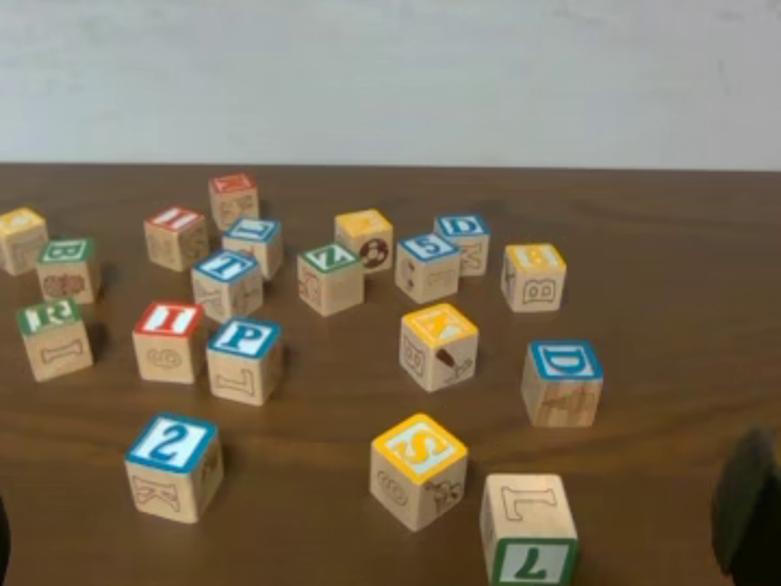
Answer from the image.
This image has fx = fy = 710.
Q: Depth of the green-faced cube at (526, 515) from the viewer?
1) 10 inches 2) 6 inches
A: 1)
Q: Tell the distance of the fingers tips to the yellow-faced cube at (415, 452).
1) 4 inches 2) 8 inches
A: 2)
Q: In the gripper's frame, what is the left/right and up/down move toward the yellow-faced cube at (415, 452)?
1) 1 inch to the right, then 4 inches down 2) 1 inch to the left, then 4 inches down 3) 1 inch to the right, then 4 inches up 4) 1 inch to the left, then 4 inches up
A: 1)
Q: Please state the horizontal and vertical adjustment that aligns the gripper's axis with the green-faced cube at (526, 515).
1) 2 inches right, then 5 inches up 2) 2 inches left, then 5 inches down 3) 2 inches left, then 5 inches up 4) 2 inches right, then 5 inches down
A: 4)
